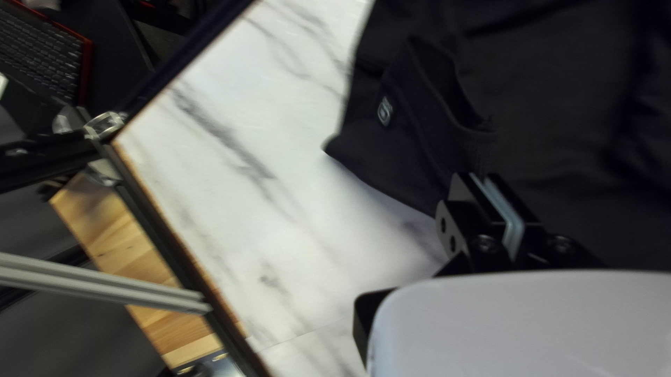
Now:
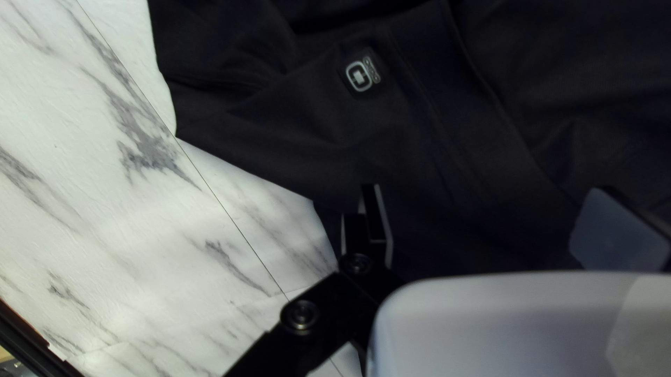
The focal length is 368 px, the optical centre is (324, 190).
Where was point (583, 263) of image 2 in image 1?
on the gripper
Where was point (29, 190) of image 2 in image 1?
[266, 188]
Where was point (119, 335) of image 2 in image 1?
[311, 324]
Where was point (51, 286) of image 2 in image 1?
[261, 276]
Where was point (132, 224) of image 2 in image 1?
[341, 212]
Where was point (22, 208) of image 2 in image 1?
[256, 204]
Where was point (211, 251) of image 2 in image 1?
[408, 233]
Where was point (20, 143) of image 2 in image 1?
[268, 149]
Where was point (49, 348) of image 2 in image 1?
[247, 338]
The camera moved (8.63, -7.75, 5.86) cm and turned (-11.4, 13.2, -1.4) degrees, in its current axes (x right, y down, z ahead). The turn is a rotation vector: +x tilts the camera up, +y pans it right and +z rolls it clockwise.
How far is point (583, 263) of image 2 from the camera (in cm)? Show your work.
In image 1: it moves with the camera, so can't triangulate
Estimated depth: about 14.4 cm
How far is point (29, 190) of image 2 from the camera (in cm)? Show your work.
In image 1: (266, 188)
Lens distortion: small
Corrected for the turn = (266, 188) rotated by (11.4, -13.2, 1.4) degrees = (172, 108)
Disparity in x = 172 - 29 = 143 px
Pixels from centre = 172 - 324 = -152 px
Depth = (focal length * move right - pixels from centre * move ahead) / disparity = (368 * 8.63 - (-152) * 5.86) / 143 = (3175.84 - (-890.72)) / 143 = 4066.56 / 143 = 28.4 cm
